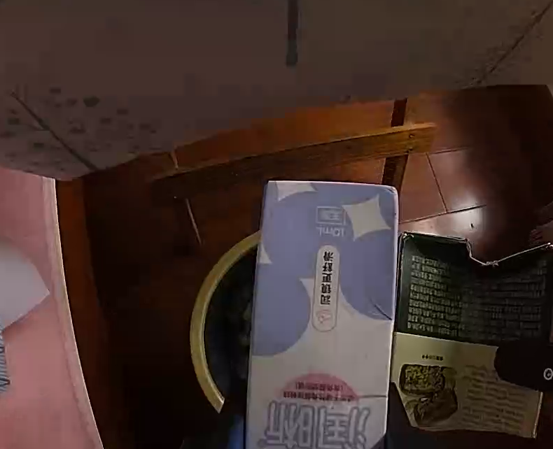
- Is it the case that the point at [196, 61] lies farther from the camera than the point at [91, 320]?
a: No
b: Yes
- a
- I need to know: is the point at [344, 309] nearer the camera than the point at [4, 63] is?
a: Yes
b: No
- a
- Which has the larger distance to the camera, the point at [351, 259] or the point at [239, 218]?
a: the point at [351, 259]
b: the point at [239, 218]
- b
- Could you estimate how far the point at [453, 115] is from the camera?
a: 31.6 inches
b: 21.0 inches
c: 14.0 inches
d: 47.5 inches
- a
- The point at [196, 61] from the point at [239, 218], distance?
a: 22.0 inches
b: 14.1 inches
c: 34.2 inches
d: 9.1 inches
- a
